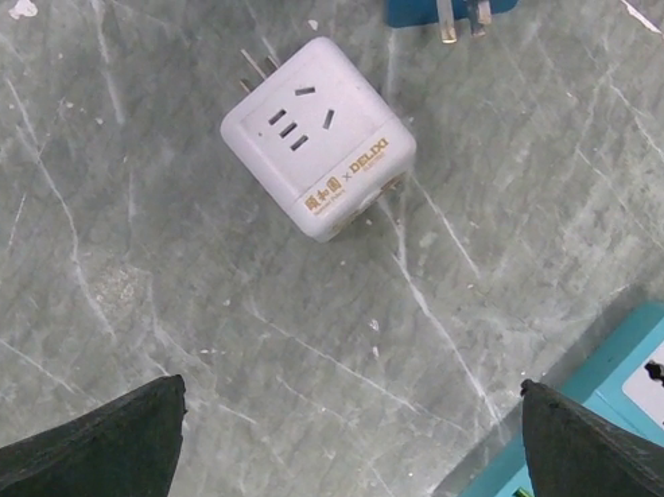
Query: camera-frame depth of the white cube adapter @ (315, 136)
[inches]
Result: 8.7
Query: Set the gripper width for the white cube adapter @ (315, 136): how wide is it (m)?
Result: 0.055
